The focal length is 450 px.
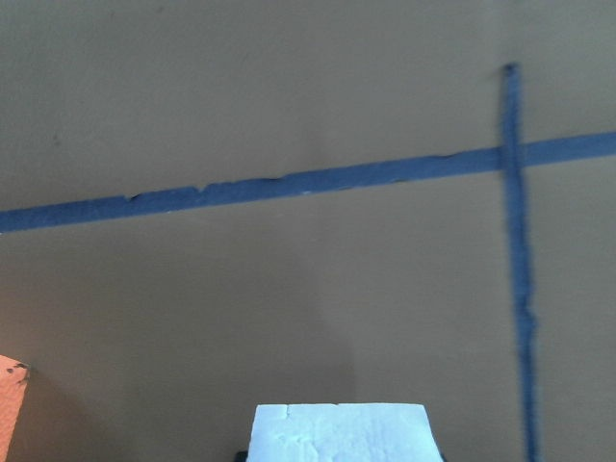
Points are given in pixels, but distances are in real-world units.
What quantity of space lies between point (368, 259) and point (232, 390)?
8.3cm

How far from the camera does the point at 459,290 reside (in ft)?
0.629

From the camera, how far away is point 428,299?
0.192 metres

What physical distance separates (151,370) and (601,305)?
0.196 meters

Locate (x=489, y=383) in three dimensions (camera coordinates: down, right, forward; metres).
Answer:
(0.064, 0.078, 0.192)

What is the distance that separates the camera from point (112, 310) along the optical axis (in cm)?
19.9

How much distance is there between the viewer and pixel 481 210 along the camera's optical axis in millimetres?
190

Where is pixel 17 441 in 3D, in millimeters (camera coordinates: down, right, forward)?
(95, -132, 202)

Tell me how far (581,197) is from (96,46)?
0.218 meters

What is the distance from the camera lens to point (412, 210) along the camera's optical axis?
192mm

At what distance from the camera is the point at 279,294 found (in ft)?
0.641

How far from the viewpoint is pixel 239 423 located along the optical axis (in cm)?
19.8

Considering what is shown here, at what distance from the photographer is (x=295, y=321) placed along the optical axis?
195mm

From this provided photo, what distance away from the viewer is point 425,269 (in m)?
0.192

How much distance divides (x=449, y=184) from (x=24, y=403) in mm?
213

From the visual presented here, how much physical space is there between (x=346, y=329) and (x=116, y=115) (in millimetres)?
137

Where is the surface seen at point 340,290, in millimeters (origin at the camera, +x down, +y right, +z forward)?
(25, 14, 194)
